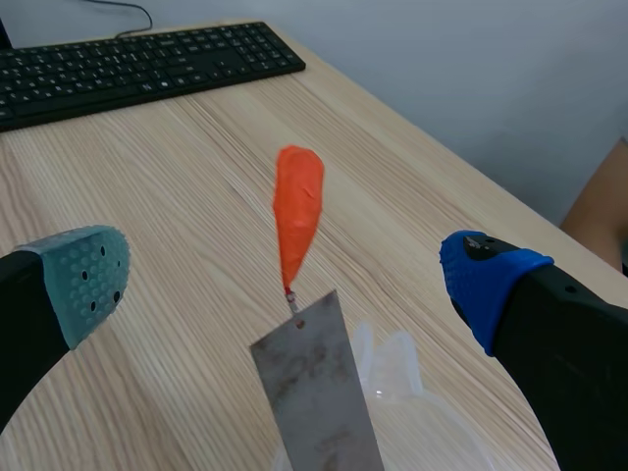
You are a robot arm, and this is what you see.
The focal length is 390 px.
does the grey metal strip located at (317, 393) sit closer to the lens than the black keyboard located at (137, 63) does yes
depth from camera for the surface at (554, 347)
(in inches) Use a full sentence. The camera sees the surface at (554, 347) at a depth of 2.9in.
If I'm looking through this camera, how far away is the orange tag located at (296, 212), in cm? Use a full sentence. The distance from the camera to the orange tag located at (296, 212) is 13.7cm.
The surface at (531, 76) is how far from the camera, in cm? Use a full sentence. Measured from the camera, the surface at (531, 76) is 66.0cm away.
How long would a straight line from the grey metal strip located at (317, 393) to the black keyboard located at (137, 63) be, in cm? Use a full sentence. From the grey metal strip located at (317, 393) to the black keyboard located at (137, 63) it is 43.2cm.
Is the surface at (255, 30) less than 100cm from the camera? yes
